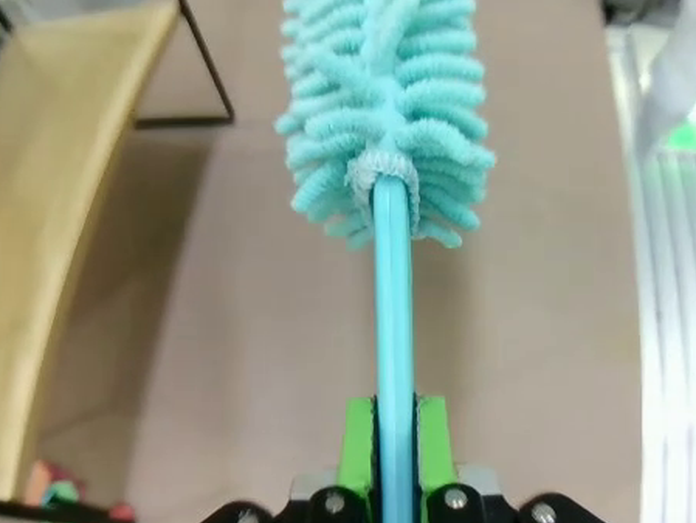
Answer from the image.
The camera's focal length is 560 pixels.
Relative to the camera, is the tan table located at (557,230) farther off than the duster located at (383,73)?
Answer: yes
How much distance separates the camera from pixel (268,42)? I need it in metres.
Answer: 0.62 metres
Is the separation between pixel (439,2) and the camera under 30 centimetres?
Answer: yes
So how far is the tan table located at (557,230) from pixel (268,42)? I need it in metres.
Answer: 0.39 metres
